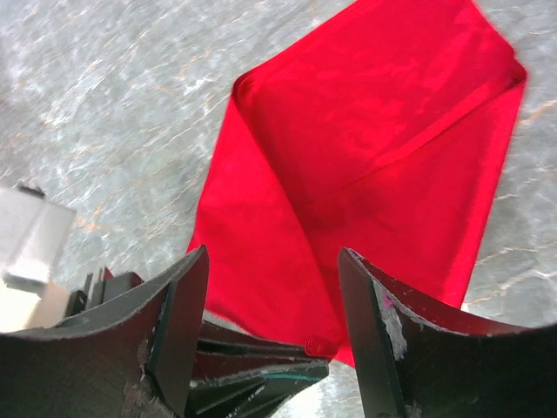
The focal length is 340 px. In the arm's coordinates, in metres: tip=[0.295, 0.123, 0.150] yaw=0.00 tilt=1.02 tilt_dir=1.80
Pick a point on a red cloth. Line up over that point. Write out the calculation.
Red cloth: at (362, 141)
Spot straight below the gripper: (331, 252)
Gap right in the picture ≈ 0.027 m
Gap up in the picture ≈ 0.089 m
Picture right, in the arm's axes = (cos(yaw), sin(yaw)) = (cos(0.00), sin(0.00)) = (1.000, 0.000)
Picture up, in the arm's axes = (-sin(yaw), cos(yaw)) = (0.000, 1.000)
Move = gap right * picture right + gap up * picture up = 0.027 * (1.000, 0.000) + 0.089 * (0.000, 1.000) = (0.027, 0.089) m
Goal = tip + move = (0.295, 0.123) + (0.027, 0.089) = (0.322, 0.212) m
Length of the move = sqrt(0.027^2 + 0.089^2) = 0.093 m
Lined up to begin with (within 0.02 m)? 0.093 >= 0.02, so no
